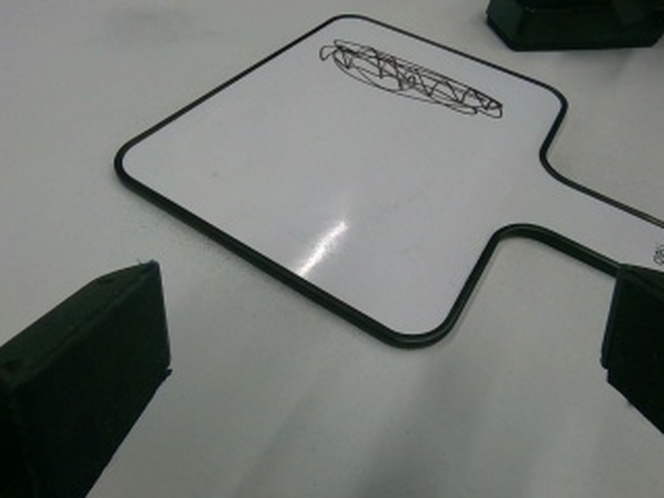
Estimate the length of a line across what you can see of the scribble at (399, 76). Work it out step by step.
Real size: about 11.6 cm
Opposite edges: (321, 47), (500, 115)
Apparent size = sqrt((500 - 321)^2 + (115 - 47)^2) = 191 px
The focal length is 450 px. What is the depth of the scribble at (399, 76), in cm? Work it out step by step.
Depth = focal length * real size / apparent size = 450 * 11.6 / 191 = 27.3 cm
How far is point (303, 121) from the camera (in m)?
0.231
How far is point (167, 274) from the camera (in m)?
0.169
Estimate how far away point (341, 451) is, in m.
0.135
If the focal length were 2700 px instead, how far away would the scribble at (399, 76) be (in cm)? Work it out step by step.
Depth = focal length * real size / apparent size = 2700 * 11.6 / 191 = 164.0 cm
